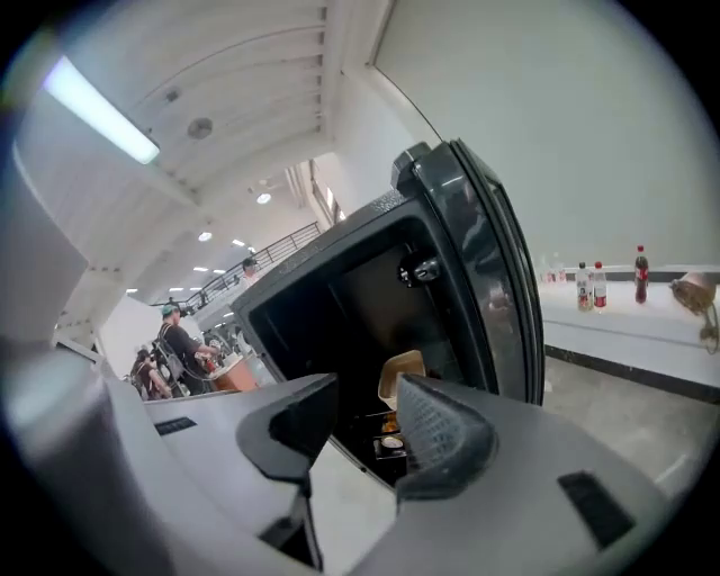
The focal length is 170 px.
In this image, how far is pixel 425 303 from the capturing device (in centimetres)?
51.9

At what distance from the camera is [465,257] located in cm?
15.0

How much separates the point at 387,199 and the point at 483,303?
155 millimetres

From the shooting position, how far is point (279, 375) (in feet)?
0.968

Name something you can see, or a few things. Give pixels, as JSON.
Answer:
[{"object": "mini fridge", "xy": [338, 304]}, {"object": "container", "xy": [394, 375]}]

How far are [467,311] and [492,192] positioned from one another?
13.4 centimetres

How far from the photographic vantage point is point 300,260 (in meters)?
0.228

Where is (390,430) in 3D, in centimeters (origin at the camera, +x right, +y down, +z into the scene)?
(7.8, 39.5, 39.3)

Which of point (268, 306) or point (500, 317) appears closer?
point (500, 317)

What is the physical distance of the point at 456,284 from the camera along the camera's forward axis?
185mm

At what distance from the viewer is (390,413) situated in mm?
419

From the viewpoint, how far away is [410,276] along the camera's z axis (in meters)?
0.251

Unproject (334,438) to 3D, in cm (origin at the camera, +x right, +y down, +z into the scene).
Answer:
(-6.5, 34.7, 31.9)

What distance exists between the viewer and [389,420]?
16.31 inches

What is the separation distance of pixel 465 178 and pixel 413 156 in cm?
5.3

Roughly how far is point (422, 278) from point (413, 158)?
0.512ft
